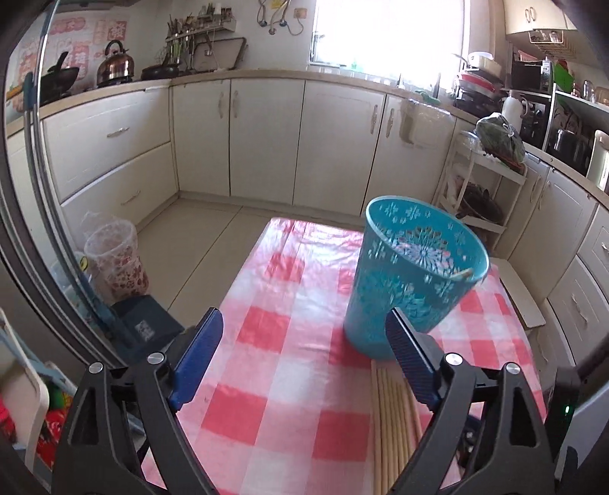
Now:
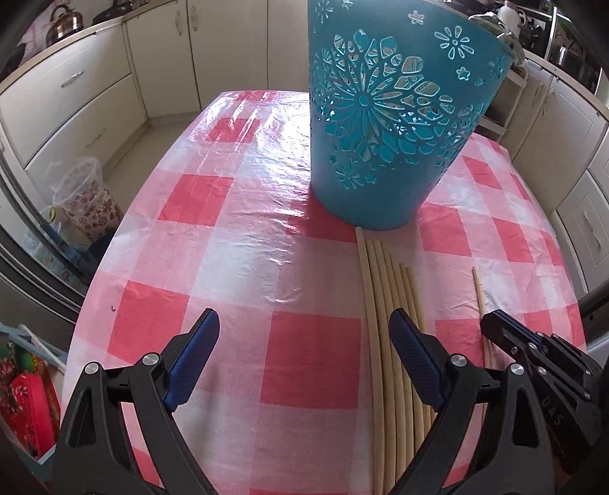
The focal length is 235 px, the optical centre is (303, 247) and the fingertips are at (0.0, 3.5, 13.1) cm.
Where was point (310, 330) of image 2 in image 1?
[341, 420]
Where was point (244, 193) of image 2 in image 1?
[299, 331]
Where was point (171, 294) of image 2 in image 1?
[253, 396]
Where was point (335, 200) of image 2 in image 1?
[359, 342]
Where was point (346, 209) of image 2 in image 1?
[366, 349]
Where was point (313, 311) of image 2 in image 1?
[343, 410]
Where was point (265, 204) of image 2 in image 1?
[313, 341]
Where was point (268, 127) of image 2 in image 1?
[312, 269]
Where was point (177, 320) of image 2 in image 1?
[259, 412]
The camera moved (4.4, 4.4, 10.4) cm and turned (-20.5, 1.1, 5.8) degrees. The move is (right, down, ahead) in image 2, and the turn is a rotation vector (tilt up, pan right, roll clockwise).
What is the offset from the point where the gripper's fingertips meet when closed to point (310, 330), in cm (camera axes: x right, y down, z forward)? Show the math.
In image 1: (341, 420)
Lens distortion: too large to triangulate
Depth ≈ 13.0 cm
Right of the camera ≈ 0.4 cm
Down from the camera ≈ 4.8 cm
From the fingertips = (right, down, depth) - fingertips = (0.4, 4.8, 13.0) - (0.0, 3.5, 13.1) = (0.4, 1.3, -0.1) cm
Between the fingers? maybe
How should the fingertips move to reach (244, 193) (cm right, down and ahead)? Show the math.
In image 1: (299, 331)
Lens distortion: small
With the camera's turn undone = (299, 331) rotated by (20.5, -1.1, -5.8) degrees = (299, 244)
Shift in x = 299 - 244 = 55 px
Pixels from centre = 299 - 303 = -4 px
Depth = (focal length * move right - pixels from centre * move ahead) / shift = (235 * 4.4 - (-4) * 10.4) / 55 = (1034 - (-41.6)) / 55 = 1075.6 / 55 = 19.6 cm
Right of the camera ≈ -5.1 cm
Down from the camera ≈ -4.7 cm
From the fingertips = (right, down, depth) - fingertips = (-5.1, -4.7, 19.6) - (0.0, 3.5, 13.1) = (-5.1, -8.2, 6.5) cm
Between the fingers? no
